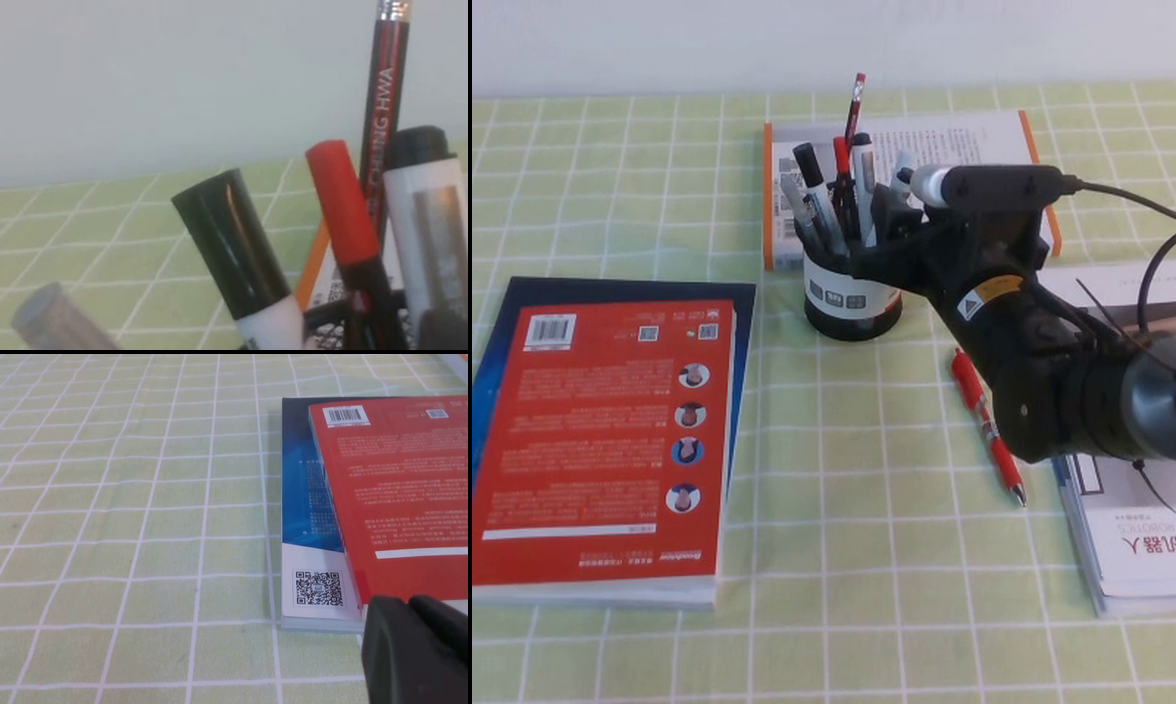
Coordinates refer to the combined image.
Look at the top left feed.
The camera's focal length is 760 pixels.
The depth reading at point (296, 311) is 17cm.
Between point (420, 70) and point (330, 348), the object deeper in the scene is point (420, 70).
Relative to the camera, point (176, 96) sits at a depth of 51cm.
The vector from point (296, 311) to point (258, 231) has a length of 2cm.
